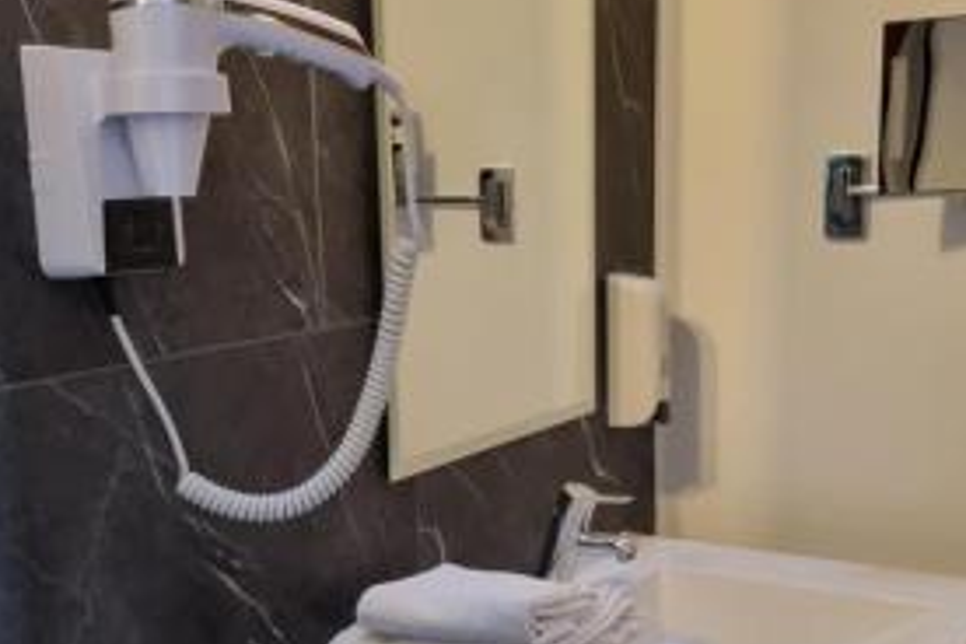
Measure the straight-line distance from the coiled hair dryer cord located at (351, 435) to the white hair dryer located at (162, 152).
Answer: 0.29 m
Distance of the wall-mounted dispenser located at (635, 351) from the lens?
Answer: 2.22 m
Looking at this photo, what's the depth of the stacked towel located at (488, 642)?
Answer: 1.70 m
what is distance between the stacked towel located at (488, 642) and the rectangular wall mirror located at (488, 61)
Answer: 0.60 m
The wall-mounted dispenser located at (635, 351) is how far from the surface at (883, 159)?
Answer: 0.33 m
Judge whether the rectangular wall mirror located at (488, 61) lies more than 3 m away from the camera.
Answer: no
What's the depth to the surface at (589, 558)?
Answer: 2.07 m
